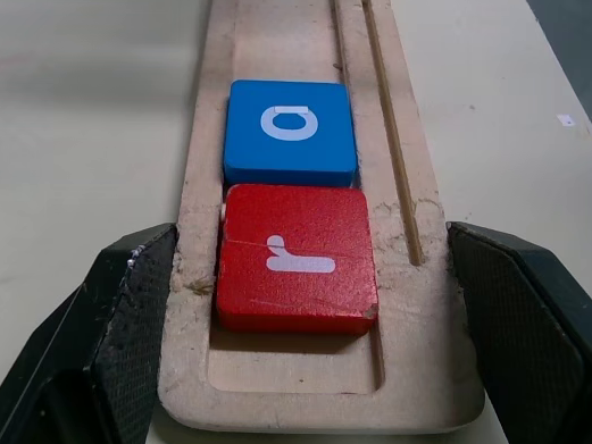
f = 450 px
the spot at pixel (92, 111) depth: 130mm
depth at the spot at pixel (92, 346): 60mm
measured distance the spot at pixel (92, 111) to the spot at pixel (561, 327): 127mm
